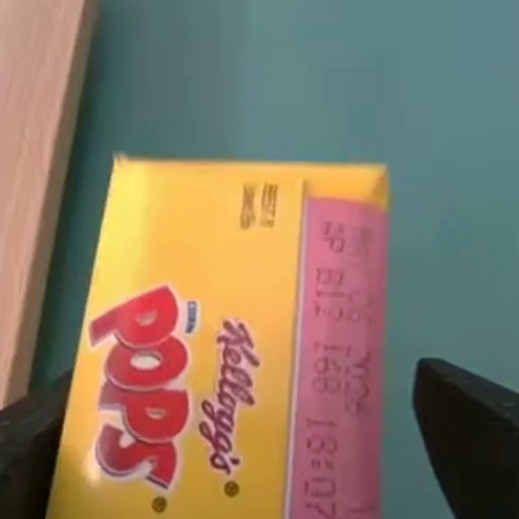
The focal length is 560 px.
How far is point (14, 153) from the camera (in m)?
0.184
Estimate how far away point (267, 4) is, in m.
0.253
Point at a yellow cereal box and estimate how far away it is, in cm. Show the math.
Location: (211, 313)
Edge pixels: (73, 372), (379, 380)
Apparent span = sqrt((379 - 73)**2 + (380 - 372)**2) = 306 px
Real span ~ 4.0 cm
Distance = focal length * real span / apparent span = 560 * 4.0 / 306 = 7.3 cm
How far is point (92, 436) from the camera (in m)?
0.069
